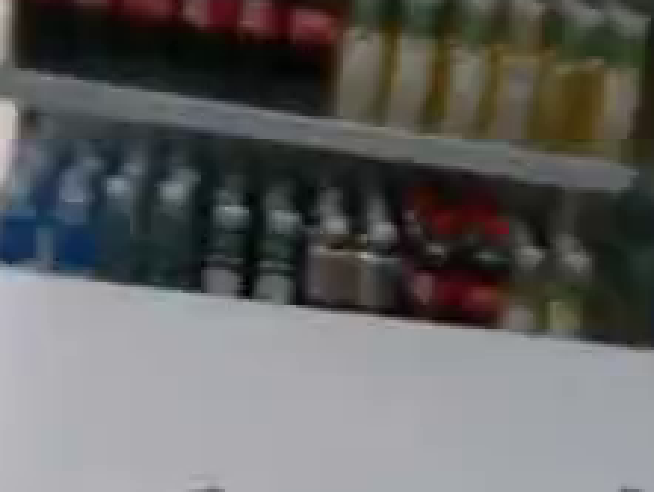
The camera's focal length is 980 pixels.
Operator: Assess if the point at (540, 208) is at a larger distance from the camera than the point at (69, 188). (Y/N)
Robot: Y.
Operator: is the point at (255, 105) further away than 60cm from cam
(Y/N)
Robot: Y.
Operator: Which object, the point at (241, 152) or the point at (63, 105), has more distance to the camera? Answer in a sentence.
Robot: Between the point at (63, 105) and the point at (241, 152), the one that lies farther from the camera is the point at (241, 152).
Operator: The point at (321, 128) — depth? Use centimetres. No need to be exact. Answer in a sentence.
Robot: From the lens, the point at (321, 128) is about 130cm away.
